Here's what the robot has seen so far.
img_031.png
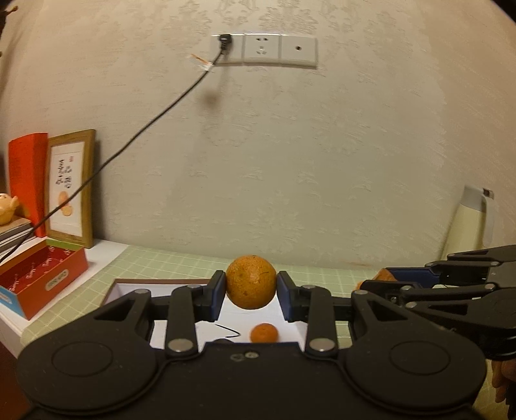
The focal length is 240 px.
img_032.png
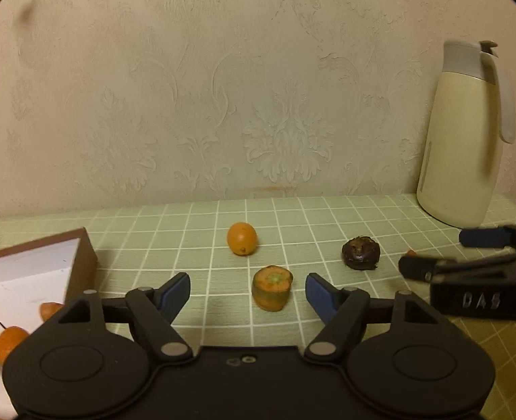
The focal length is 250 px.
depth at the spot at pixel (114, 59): 27.0 cm
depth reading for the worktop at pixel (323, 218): 31.7 cm
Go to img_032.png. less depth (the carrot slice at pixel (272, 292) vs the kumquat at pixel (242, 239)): the carrot slice
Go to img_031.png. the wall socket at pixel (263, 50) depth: 46.6 cm
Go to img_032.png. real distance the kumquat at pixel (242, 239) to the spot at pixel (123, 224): 18.1 cm
